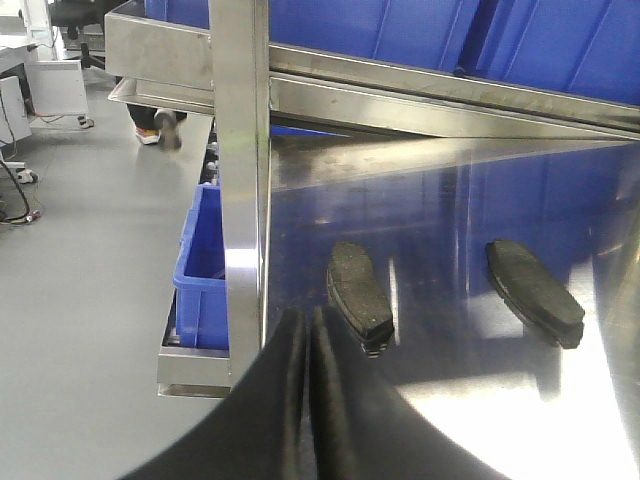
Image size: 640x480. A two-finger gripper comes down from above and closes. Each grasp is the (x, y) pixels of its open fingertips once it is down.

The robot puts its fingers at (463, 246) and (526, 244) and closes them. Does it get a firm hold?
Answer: No

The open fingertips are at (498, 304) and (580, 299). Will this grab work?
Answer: Yes

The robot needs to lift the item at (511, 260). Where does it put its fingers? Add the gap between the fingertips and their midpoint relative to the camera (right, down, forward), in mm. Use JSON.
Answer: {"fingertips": [[464, 272], [574, 280]], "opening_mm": 82, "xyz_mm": [160, 46, 379]}

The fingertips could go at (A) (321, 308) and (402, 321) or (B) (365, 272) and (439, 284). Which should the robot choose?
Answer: A

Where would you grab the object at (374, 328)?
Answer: [[314, 291], [391, 287]]

